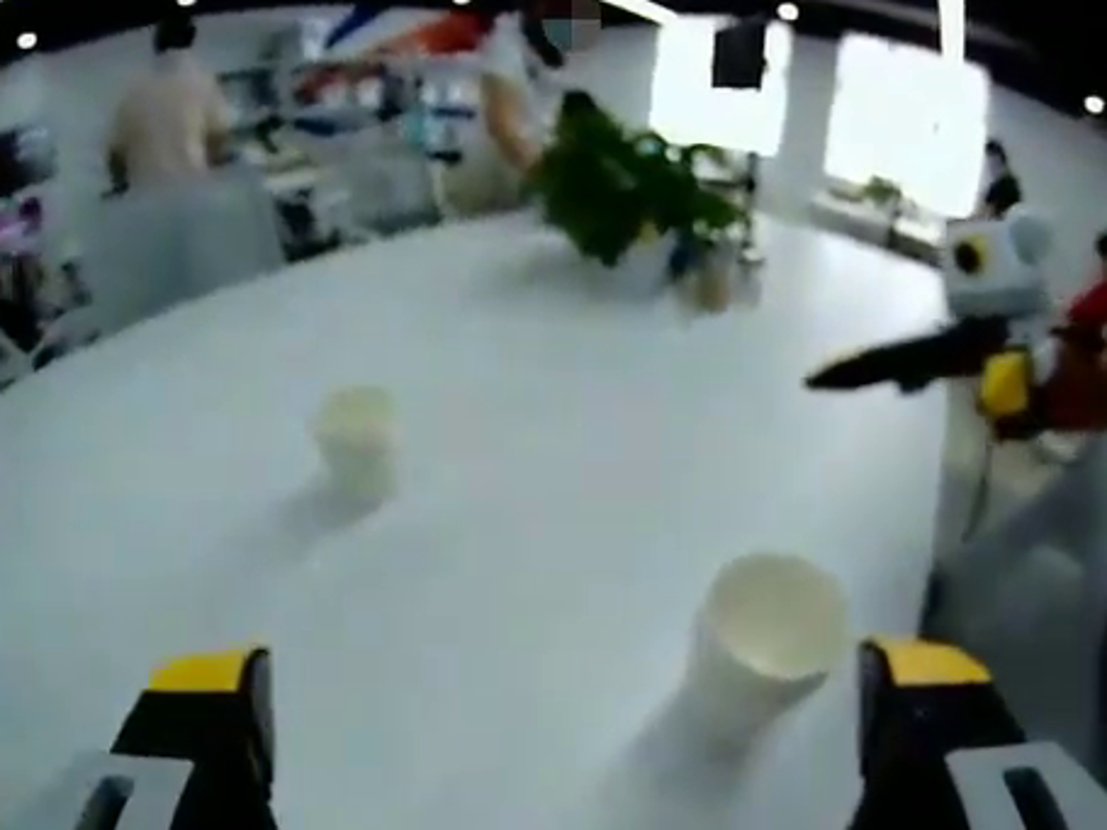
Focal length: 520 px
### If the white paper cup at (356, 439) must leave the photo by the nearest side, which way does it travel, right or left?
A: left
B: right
A

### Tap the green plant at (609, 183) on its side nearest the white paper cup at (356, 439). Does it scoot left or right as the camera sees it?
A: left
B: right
B

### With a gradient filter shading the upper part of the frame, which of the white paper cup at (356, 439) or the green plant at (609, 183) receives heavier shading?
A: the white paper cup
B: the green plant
B

